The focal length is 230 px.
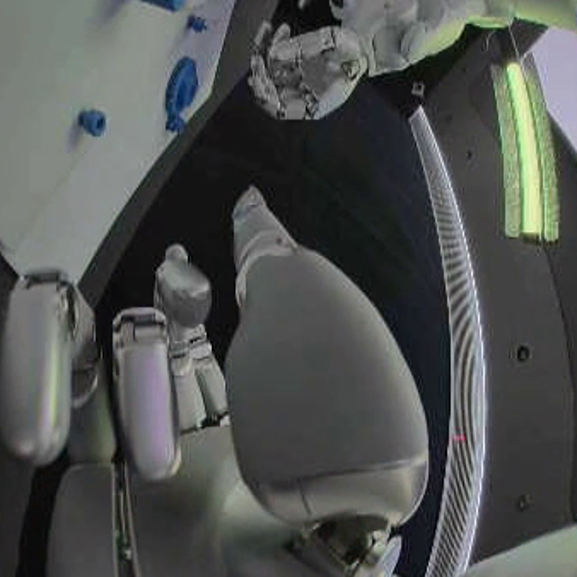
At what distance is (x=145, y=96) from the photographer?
168mm

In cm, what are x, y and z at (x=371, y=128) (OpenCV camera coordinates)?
(62.5, -89.7, 148.3)

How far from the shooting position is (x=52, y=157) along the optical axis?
0.084 m

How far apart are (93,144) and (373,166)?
1.431 m

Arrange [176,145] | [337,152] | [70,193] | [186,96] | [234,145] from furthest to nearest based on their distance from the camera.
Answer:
[337,152] > [234,145] > [176,145] > [186,96] > [70,193]

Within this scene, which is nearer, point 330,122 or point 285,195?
point 285,195

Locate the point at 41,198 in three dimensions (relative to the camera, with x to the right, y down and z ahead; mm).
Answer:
(-154, -49, 87)

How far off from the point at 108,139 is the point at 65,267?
104 millimetres

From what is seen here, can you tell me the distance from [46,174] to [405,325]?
3.951 ft

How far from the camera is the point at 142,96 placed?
16.2 centimetres

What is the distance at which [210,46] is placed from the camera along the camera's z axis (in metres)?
0.259

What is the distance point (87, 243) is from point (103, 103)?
0.403 ft

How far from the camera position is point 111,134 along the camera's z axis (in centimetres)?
14.2

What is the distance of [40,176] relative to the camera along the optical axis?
0.079 metres

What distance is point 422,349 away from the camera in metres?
1.080

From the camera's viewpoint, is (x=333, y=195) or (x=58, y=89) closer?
(x=58, y=89)

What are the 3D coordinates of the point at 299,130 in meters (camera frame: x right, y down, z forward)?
(0.074, -0.610, 1.035)

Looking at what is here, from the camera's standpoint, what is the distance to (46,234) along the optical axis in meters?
0.104

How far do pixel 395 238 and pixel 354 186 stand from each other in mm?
312

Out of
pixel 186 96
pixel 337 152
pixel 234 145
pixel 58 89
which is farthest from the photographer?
pixel 337 152

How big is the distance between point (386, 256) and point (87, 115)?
3.825ft

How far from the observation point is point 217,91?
1.386ft

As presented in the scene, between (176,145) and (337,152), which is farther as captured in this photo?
(337,152)
